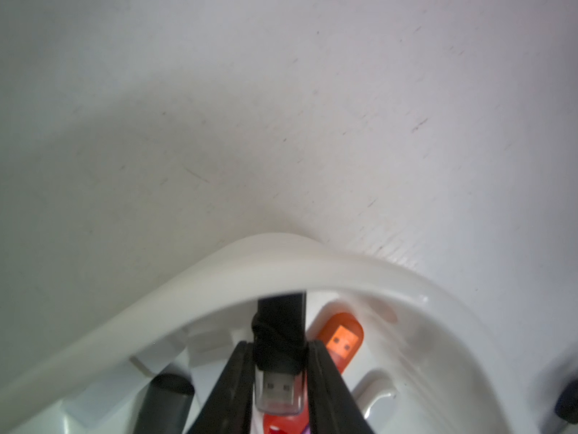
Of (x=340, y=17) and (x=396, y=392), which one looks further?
(x=396, y=392)

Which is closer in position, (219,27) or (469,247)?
(219,27)

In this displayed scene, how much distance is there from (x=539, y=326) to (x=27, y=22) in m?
0.25

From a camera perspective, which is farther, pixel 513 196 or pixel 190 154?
pixel 513 196

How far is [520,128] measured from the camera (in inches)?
4.26

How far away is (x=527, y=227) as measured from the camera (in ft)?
0.38

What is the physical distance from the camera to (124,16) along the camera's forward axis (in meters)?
0.08

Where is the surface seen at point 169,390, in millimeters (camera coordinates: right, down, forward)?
(-49, 67, 99)

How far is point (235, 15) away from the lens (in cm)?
8.7

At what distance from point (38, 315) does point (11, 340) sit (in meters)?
0.01

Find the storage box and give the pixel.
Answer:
[276,258]

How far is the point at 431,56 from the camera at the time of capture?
0.10 meters

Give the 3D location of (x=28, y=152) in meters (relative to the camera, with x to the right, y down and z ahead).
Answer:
(-0.095, -0.022, 0.086)

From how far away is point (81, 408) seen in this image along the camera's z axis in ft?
0.32

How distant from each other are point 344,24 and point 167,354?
142 millimetres

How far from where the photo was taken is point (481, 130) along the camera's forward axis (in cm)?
10.6

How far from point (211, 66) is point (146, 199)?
5.3 centimetres

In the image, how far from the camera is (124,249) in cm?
9.6
